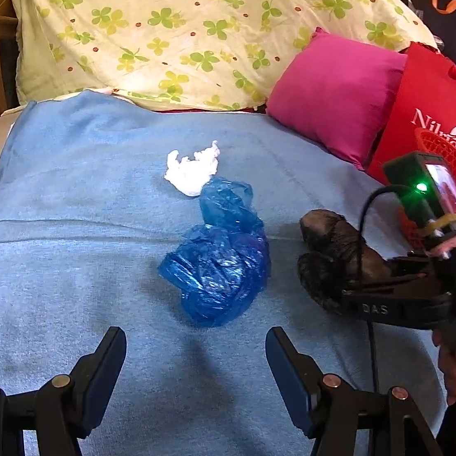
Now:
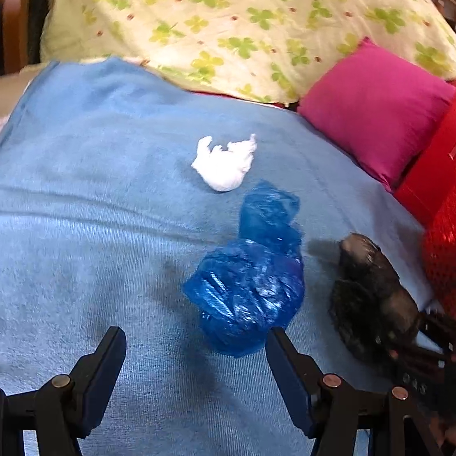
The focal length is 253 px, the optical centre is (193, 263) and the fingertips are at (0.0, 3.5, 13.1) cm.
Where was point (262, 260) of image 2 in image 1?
[220, 238]
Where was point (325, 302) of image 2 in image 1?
[296, 277]
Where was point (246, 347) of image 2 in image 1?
[219, 314]
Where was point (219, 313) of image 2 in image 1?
[191, 286]
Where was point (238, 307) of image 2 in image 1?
[204, 278]
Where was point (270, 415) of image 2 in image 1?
[258, 380]
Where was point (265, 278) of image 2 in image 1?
[224, 251]
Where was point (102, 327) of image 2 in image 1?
[100, 319]
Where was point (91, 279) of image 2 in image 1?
[87, 284]
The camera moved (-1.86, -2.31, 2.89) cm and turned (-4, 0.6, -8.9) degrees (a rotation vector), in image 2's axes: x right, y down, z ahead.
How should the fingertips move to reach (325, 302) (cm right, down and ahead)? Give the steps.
In image 1: (296, 277)
Lens distortion: too large to triangulate
Estimated depth ~ 19.8 cm
Right of the camera ~ 11.5 cm
Down from the camera ~ 3.4 cm
From the fingertips = (right, down, depth) - fingertips = (11.5, 3.4, 19.8) - (0.0, 3.5, 13.1) = (11.5, -0.1, 6.7) cm
Is that point where the fingertips would close? no
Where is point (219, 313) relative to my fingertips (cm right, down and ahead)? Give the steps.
In image 1: (191, 286)
Lens distortion: small
Corrected for the turn = (191, 286) rotated by (4, -0.6, 8.9) degrees = (186, 268)
Parallax in y = 268 - 313 = -45 px
Pixels from centre = 268 - 263 = 5 px
Depth = (focal length * move down - pixels from centre * move ahead) / parallax = (253 * (-2.31) - 5 * 2.89) / (-45) = (-584.43 - 14.45) / (-45) = -598.88 / (-45) = 13.3 cm
Right of the camera = (x - centre x) * depth / focal length = (219 - 193) * 13.3 / 253 = 1.4 cm
Down from the camera = (y - centre y) * depth / focal length = (313 - 263) * 13.3 / 253 = 2.6 cm
From the fingertips = (right, down, depth) - fingertips = (1.4, 2.6, 13.3) - (0.0, 3.5, 13.1) = (1.4, -0.9, 0.2) cm
Is that point where the fingertips would close? yes
